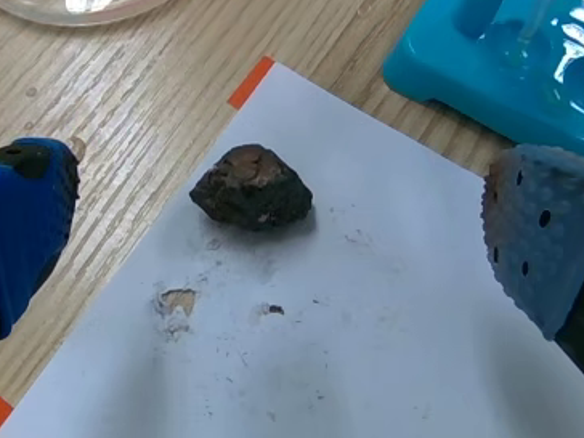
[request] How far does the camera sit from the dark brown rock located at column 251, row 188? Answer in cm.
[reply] approximately 14.6 cm
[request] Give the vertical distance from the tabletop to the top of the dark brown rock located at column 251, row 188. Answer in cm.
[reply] approximately 2.1 cm
